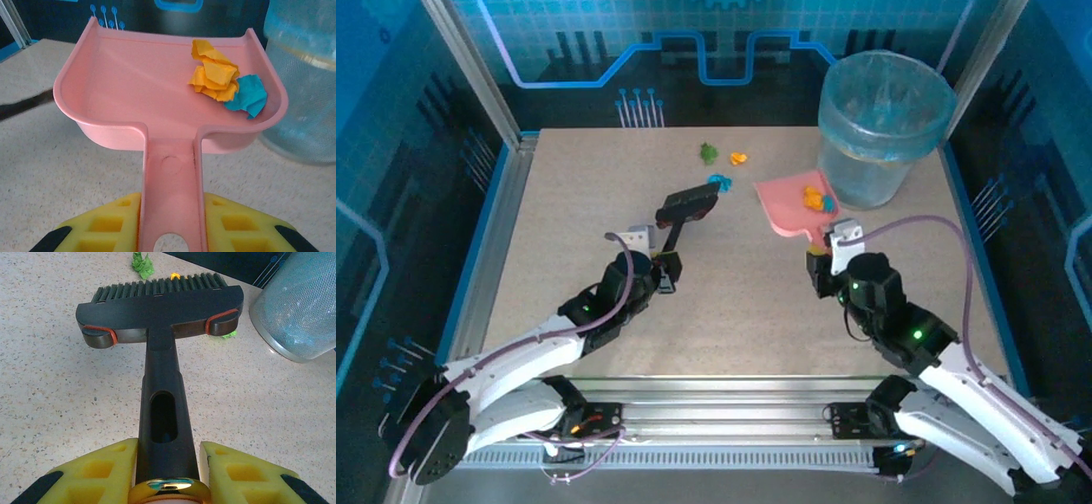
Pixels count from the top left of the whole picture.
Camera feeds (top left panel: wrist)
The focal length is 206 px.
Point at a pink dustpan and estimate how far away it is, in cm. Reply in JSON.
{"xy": [168, 84], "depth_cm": 16.1}
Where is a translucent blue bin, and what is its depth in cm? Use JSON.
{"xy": [304, 78], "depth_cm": 28.6}
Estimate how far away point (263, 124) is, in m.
0.103
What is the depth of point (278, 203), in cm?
33.3
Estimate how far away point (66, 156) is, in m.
0.400
